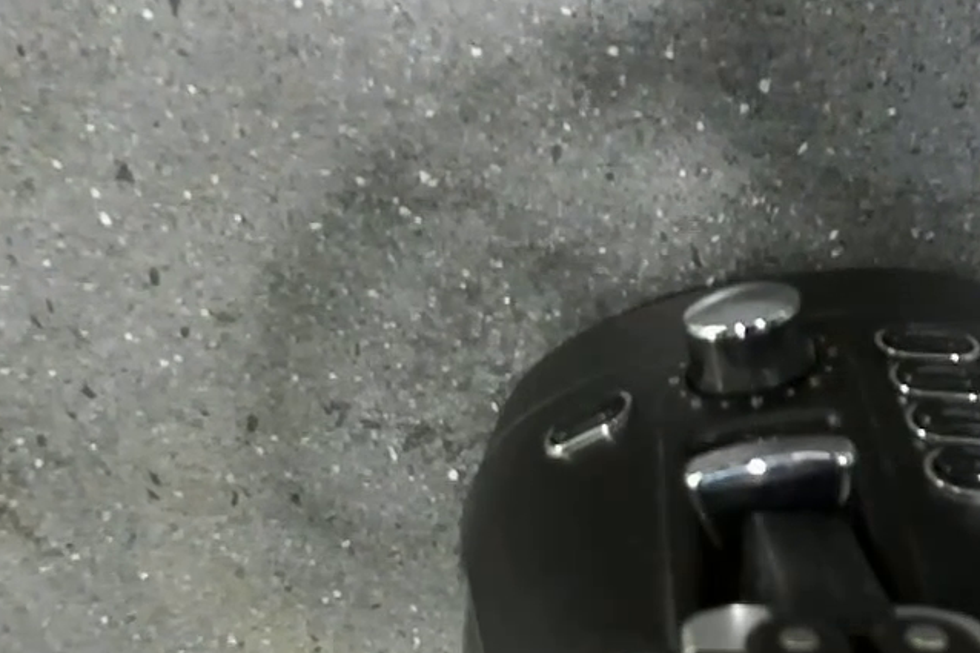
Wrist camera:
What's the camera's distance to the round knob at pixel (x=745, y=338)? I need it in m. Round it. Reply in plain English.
Close to 0.21 m.
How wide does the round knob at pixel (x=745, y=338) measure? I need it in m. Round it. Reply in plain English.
Close to 0.02 m.
